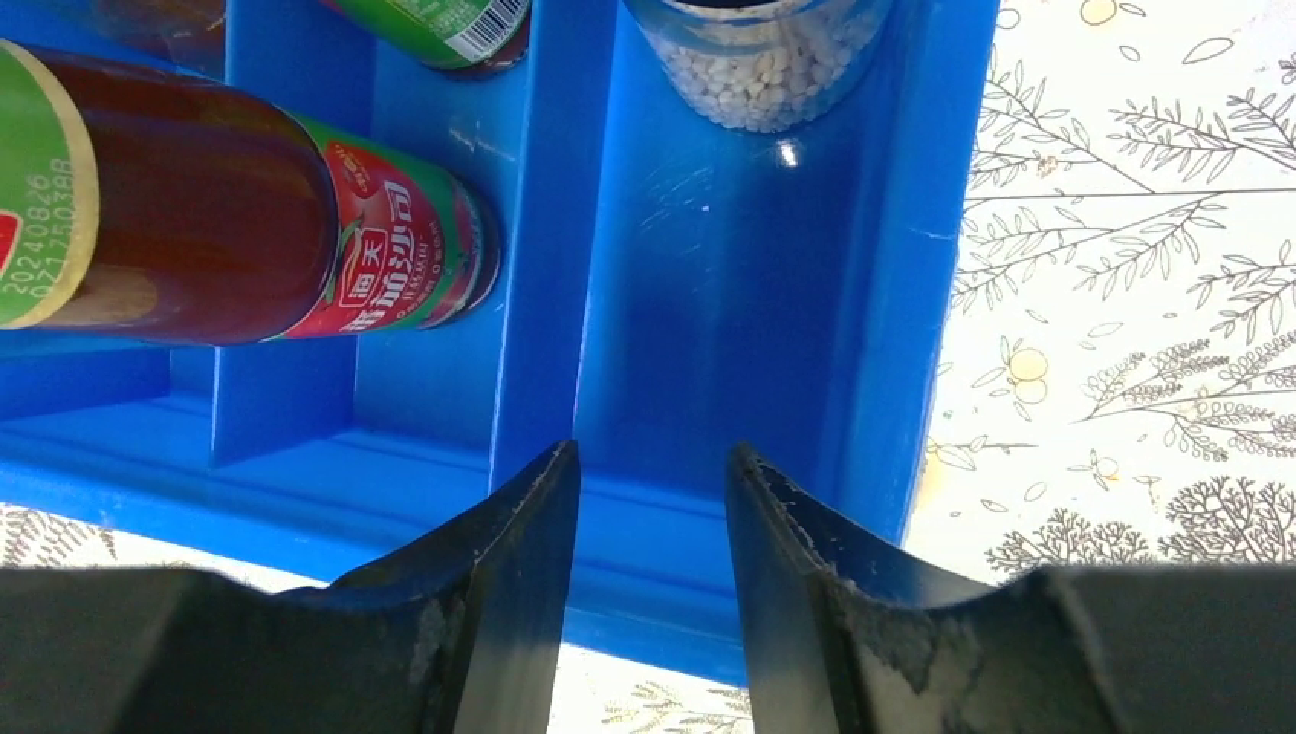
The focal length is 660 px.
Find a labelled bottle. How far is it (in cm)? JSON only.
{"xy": [213, 222], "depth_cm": 12.1}
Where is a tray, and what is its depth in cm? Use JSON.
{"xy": [712, 312], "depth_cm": 20.3}
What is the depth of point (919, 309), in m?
0.119
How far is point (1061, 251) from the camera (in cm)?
18.5
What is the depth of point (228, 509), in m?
0.161
